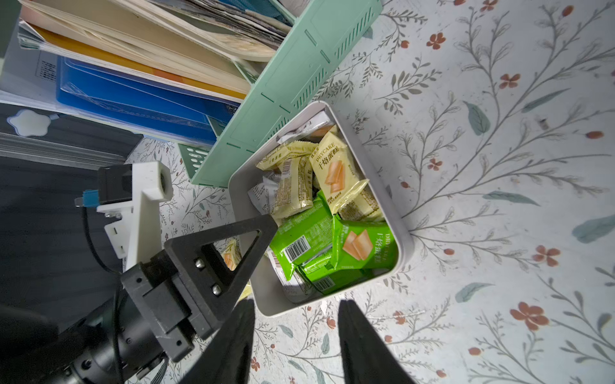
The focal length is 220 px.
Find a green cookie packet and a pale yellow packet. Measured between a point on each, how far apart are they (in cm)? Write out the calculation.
Green cookie packet: pixel (364, 242), depth ~ 21.2 cm
Pale yellow packet: pixel (298, 148), depth ~ 25.6 cm
Offset in the image plane ~ 11.4 cm
Depth offset = 25.6 - 21.2 = 4.4 cm
Distance = sqrt(offset in the image plane**2 + depth offset**2) = sqrt(11.4**2 + 4.4**2) = 12.2 cm
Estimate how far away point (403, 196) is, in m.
0.236
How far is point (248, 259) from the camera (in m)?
0.184
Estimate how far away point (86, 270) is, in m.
0.632
